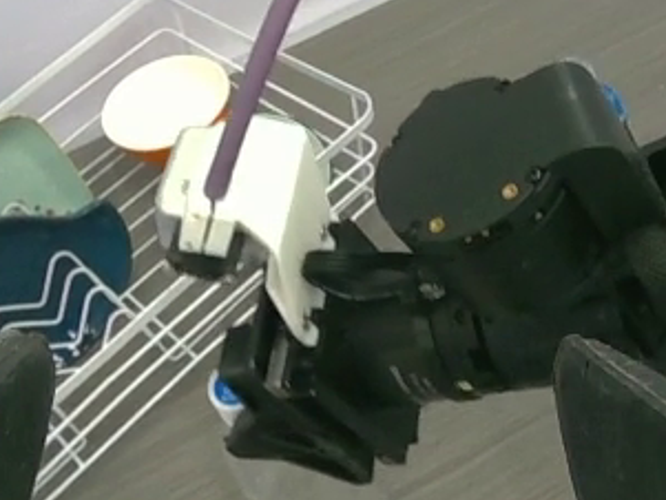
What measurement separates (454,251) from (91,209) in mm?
457

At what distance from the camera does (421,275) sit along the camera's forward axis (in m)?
0.305

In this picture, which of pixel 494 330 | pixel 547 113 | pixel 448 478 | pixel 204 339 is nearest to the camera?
pixel 547 113

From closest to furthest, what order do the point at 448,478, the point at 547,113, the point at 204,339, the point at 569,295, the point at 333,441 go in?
1. the point at 547,113
2. the point at 569,295
3. the point at 333,441
4. the point at 448,478
5. the point at 204,339

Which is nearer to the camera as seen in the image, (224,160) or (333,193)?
(224,160)

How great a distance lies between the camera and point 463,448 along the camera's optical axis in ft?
1.948

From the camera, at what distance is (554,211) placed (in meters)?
0.239

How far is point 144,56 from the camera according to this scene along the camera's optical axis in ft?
2.719

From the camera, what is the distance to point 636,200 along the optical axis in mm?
245

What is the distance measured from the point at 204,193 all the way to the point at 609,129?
12.5cm

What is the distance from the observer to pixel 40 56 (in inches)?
32.22

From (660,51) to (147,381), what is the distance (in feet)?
1.744

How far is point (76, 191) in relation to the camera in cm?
74.7

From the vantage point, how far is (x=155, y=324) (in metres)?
0.691

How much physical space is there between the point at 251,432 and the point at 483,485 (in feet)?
0.798

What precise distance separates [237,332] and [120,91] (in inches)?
20.33

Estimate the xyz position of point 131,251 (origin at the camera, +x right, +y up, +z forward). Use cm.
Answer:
(-15.8, -0.1, 67.9)

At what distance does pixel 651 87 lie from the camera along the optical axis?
0.757 metres

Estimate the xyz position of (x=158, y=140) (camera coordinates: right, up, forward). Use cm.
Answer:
(-14.9, 9.3, 73.5)

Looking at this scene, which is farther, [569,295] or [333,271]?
[333,271]

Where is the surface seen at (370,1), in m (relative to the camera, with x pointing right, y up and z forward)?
(0.039, 0.262, 0.909)

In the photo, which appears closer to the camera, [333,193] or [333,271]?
[333,271]

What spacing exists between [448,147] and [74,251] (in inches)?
18.42
